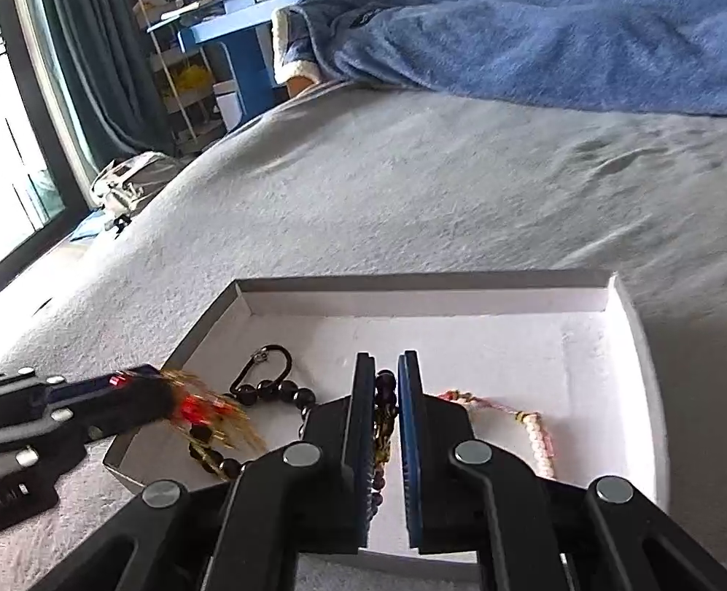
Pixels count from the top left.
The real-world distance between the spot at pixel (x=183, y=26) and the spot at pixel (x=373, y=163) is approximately 1.406 metres.
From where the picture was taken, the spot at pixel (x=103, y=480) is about 0.259 metres away.
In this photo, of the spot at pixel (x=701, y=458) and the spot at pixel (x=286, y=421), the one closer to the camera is the spot at pixel (x=701, y=458).
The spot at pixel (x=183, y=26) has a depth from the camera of 1.424 metres.
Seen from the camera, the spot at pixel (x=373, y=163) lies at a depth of 0.581 metres.
